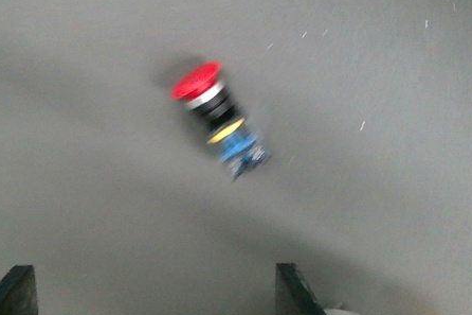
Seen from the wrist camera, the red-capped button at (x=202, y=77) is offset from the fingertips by 0.9 in right.
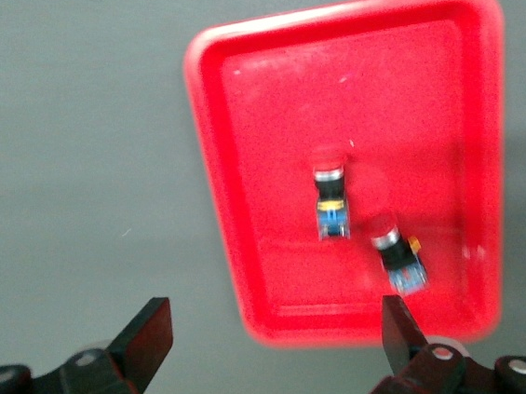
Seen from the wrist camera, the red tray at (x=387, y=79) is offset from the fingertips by 3.5 in right.
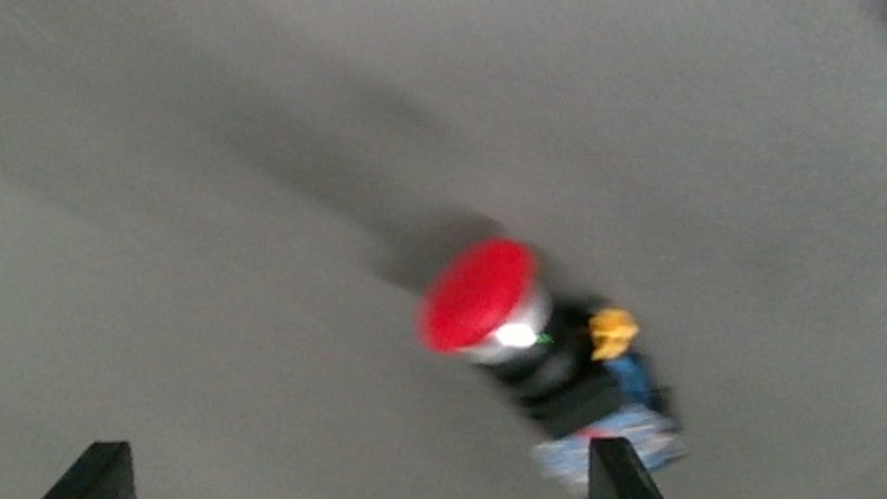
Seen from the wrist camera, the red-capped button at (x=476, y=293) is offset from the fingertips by 1.1 in right.
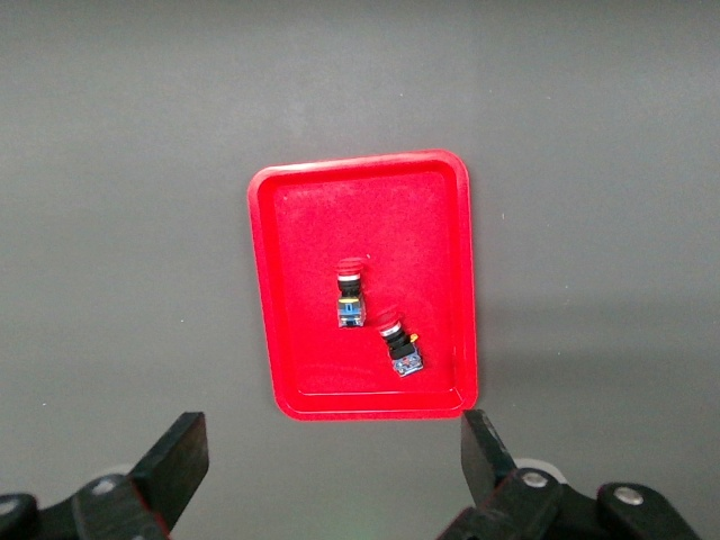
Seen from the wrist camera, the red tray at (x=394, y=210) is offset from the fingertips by 1.9 in right.
